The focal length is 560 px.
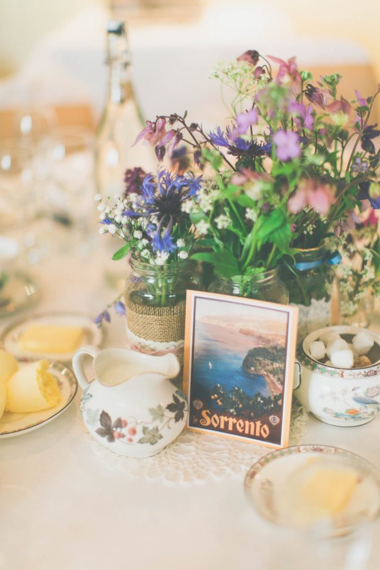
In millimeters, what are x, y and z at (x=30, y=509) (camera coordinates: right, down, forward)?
(-188, 264, 655)

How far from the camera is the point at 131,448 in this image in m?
0.70

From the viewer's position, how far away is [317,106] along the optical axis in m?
0.69

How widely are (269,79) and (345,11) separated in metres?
2.41

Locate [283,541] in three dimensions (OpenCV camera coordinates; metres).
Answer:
(0.10, 0.28, 0.60)

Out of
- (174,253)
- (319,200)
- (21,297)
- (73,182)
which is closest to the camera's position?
(319,200)

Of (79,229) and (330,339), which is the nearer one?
(330,339)

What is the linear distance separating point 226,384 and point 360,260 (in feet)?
1.14

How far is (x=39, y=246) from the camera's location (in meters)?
1.42

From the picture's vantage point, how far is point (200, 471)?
0.70 meters

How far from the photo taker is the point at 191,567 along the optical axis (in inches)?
22.7

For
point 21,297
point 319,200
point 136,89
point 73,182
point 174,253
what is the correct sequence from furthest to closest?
point 136,89 → point 73,182 → point 21,297 → point 174,253 → point 319,200

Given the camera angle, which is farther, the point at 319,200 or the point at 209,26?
the point at 209,26

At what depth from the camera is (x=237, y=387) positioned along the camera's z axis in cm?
73

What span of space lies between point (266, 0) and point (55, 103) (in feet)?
4.03

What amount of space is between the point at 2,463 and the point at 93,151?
0.78 metres

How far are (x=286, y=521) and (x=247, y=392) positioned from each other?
20cm

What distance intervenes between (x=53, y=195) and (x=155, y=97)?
1316 millimetres

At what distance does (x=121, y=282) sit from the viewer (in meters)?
1.22

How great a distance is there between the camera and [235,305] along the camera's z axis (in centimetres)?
70

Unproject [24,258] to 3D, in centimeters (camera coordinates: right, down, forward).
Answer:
(-41, -6, 136)

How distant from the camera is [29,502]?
67cm

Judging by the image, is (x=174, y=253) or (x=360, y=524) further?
(x=174, y=253)
